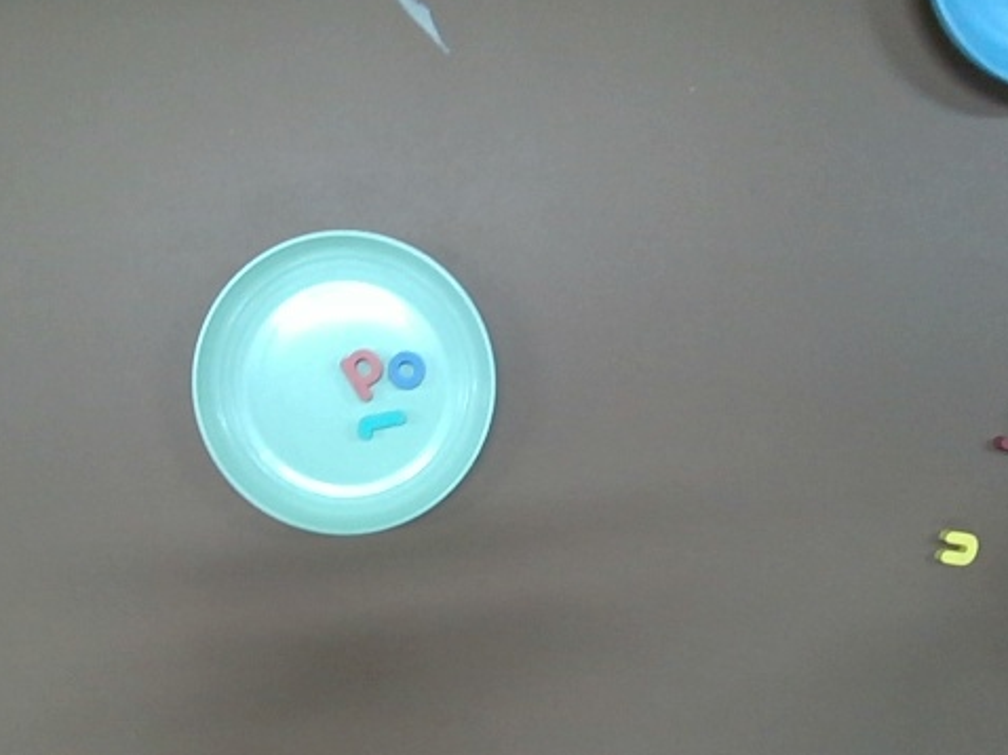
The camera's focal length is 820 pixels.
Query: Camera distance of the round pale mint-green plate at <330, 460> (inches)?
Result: Measured from the camera, the round pale mint-green plate at <330, 460> is 22.0 inches away.
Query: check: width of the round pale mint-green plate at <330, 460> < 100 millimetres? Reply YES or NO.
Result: NO
